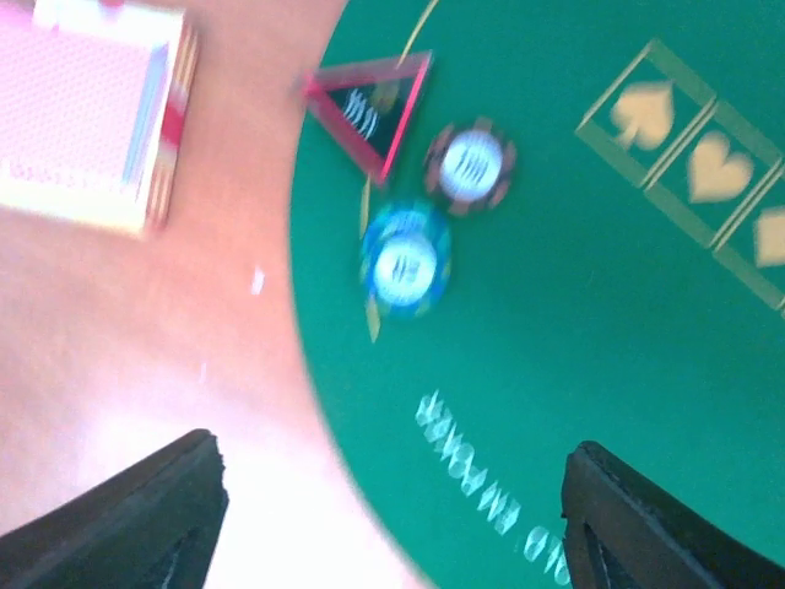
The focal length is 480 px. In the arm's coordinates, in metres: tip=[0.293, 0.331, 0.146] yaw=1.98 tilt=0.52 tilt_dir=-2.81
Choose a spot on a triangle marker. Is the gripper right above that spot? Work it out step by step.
Triangle marker: at (368, 104)
Going straight down, the gripper lands at: (388, 385)
Offset right in the image ~ -0.011 m
Offset up in the image ~ 0.129 m
Image right, in the arm's axes = (cos(yaw), sin(yaw)) = (cos(1.98), sin(1.98)) = (-0.398, 0.917)
Image up, in the arm's axes = (-sin(yaw), cos(yaw)) = (-0.917, -0.398)
Move = offset right * image right + offset up * image up = -0.011 * (-0.398, 0.917) + 0.129 * (-0.917, -0.398) = (-0.114, -0.061) m
New position = tip + move = (0.293, 0.331) + (-0.114, -0.061) = (0.179, 0.270) m
Length of the move = sqrt((-0.114)**2 + (-0.061)**2) = 0.129 m
Lined up (within 0.02 m)? 0.129 >= 0.02, so no
